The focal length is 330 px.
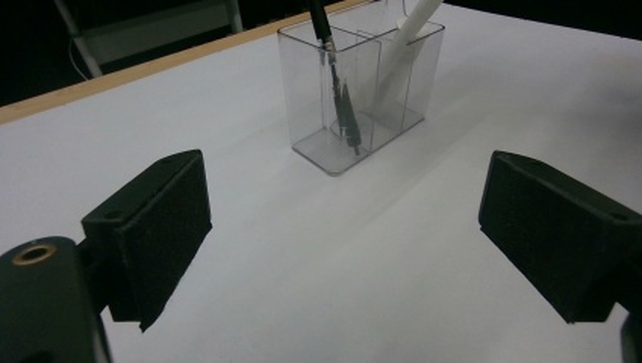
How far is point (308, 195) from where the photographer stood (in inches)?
10.00

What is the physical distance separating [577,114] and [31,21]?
1839 millimetres

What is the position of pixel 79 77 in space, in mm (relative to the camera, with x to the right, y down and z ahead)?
(-1118, -481, 1508)

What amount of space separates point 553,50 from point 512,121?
0.215 m

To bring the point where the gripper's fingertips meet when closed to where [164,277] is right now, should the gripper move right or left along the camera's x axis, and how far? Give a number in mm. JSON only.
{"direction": "left", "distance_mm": 46}

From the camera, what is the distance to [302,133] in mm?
272

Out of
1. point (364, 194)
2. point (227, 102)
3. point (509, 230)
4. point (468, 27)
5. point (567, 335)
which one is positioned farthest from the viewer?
point (468, 27)

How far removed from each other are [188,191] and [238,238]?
15.1 cm

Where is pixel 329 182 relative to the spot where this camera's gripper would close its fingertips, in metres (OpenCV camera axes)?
(-0.003, -0.002, 0.153)

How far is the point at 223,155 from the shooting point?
297 mm

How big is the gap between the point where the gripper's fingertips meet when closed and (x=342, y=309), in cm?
10.2

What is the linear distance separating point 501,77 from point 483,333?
1.050 feet

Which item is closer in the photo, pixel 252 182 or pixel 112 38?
pixel 252 182

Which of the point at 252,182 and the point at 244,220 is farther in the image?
the point at 252,182

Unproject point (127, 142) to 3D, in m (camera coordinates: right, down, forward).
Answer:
(-0.186, -0.037, 0.314)

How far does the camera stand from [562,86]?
1.197 feet

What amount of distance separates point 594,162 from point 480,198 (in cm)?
11.2

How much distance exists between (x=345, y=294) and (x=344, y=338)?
26mm

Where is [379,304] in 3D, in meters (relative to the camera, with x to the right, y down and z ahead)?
(0.033, 0.070, 0.186)

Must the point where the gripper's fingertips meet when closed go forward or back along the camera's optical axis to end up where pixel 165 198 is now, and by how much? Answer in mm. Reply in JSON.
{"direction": "back", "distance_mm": 38}

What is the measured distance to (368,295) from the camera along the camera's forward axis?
7.50 inches

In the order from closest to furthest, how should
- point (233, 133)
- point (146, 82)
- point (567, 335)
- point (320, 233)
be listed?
1. point (567, 335)
2. point (320, 233)
3. point (233, 133)
4. point (146, 82)

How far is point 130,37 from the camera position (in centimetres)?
150.1

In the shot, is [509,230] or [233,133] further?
[233,133]

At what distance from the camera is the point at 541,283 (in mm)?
78

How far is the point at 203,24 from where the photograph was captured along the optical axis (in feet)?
5.416

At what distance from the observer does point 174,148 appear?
1.002ft
